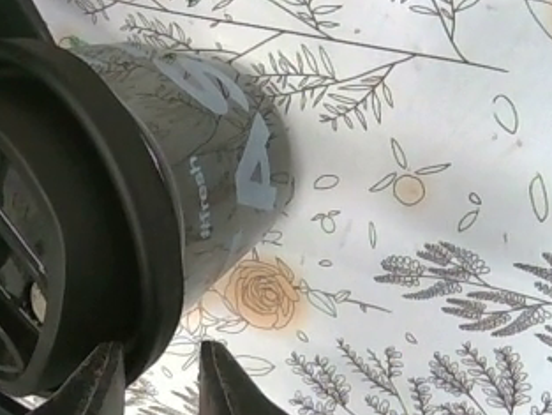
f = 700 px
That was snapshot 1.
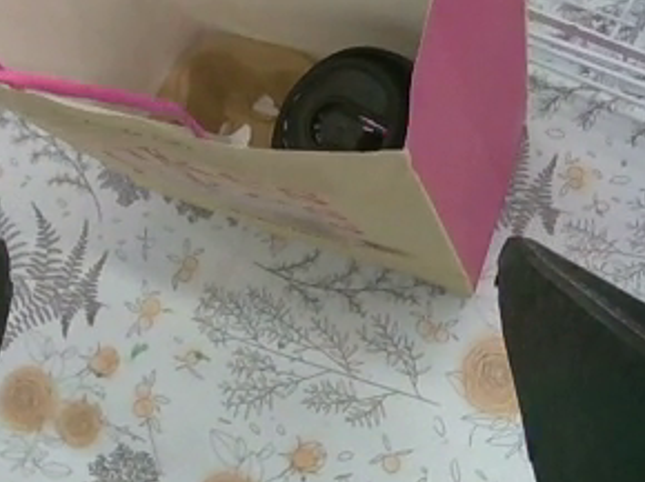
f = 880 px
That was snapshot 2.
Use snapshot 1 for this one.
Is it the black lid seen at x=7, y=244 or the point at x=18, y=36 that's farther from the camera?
The point at x=18, y=36.
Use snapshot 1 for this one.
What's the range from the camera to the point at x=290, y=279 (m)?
0.241 m.
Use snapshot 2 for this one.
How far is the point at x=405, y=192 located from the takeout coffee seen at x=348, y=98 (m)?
0.126 m.
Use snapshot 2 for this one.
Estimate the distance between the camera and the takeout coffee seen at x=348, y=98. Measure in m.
0.417 m.
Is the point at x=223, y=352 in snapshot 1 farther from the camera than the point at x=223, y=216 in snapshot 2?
No.
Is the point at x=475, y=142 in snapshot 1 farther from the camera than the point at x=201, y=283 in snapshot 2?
No.
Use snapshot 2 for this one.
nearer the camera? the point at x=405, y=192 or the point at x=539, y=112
The point at x=405, y=192.
